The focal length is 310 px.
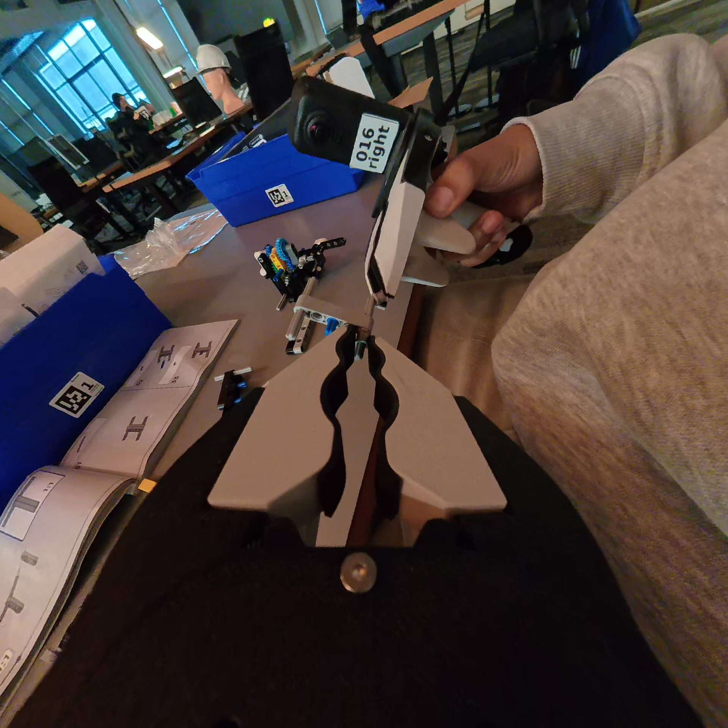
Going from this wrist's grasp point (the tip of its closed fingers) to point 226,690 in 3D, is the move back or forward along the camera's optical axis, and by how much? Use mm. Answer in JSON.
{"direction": "back", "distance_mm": 114}

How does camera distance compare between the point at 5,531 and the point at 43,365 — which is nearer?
the point at 5,531

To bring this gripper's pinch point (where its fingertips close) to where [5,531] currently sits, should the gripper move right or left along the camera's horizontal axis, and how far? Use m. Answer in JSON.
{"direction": "left", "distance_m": 0.294}

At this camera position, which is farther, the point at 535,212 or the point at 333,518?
the point at 535,212

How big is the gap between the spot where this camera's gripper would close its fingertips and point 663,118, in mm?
244

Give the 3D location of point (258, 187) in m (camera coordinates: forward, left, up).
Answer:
(0.503, 0.173, 0.290)

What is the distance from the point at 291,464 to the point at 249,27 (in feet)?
23.33

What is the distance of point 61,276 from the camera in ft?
0.99

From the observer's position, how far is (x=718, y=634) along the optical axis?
7.3 cm

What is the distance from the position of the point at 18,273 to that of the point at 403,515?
40.2 cm

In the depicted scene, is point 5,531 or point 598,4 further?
point 598,4

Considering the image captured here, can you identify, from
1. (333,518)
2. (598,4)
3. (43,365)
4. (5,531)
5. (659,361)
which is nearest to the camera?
(659,361)

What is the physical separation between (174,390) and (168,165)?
238.9 centimetres

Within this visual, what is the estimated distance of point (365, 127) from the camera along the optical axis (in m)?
0.23

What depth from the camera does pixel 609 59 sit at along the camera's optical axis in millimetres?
1757

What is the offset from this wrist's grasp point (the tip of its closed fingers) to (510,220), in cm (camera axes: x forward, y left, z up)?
(8.4, -11.4, 9.7)

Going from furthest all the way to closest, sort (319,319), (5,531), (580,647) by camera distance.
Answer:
(5,531)
(319,319)
(580,647)

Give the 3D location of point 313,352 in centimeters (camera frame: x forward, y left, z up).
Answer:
(11.5, 1.9, 0.4)

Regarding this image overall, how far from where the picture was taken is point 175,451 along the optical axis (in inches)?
10.28

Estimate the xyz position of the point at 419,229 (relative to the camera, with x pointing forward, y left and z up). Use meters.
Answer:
(0.176, -0.032, 0.078)

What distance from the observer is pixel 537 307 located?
11.3 cm

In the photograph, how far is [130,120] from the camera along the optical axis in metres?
2.02

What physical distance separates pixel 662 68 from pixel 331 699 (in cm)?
33.6

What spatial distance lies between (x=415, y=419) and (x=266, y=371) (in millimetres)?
226

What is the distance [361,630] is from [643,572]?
9.2 cm

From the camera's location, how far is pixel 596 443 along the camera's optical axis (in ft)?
0.34

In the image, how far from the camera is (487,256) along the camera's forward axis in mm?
231
